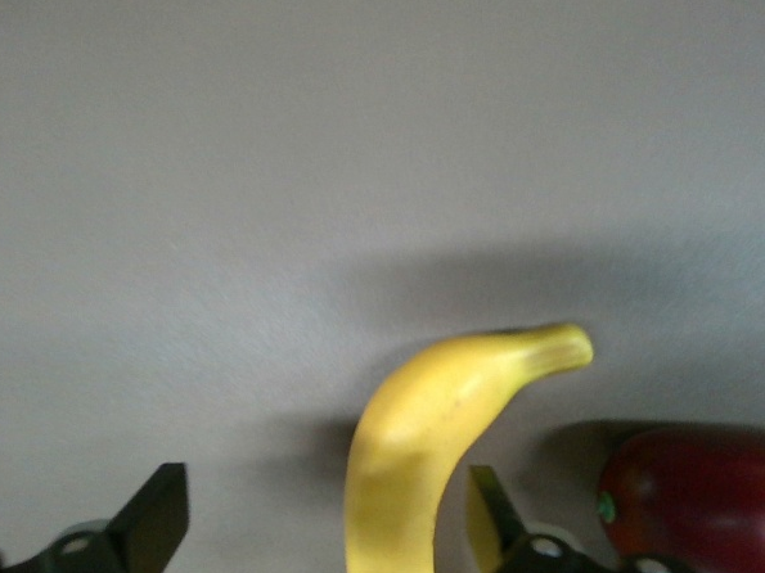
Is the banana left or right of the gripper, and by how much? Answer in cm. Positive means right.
3.6
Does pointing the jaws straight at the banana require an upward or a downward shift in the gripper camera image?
up
